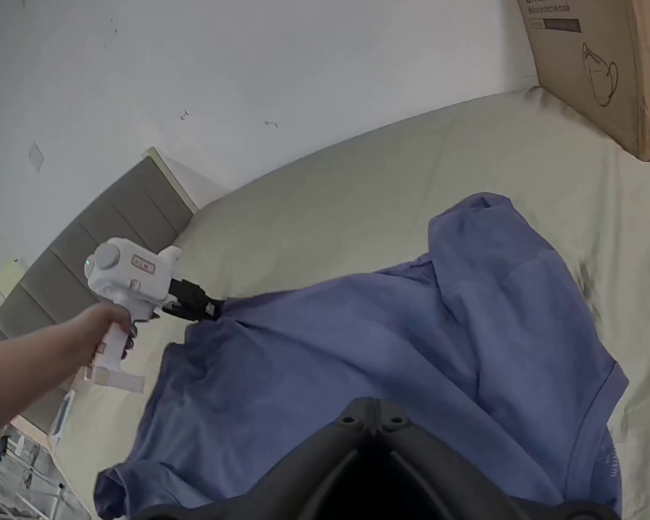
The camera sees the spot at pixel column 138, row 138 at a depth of 1241mm.
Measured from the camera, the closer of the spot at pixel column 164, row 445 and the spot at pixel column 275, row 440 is the spot at pixel column 275, row 440.
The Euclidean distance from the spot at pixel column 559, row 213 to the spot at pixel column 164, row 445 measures 617mm.
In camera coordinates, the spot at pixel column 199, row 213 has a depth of 1317mm.
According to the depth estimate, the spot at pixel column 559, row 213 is 309mm from the camera.
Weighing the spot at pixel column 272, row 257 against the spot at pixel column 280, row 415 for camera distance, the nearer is the spot at pixel column 280, row 415.
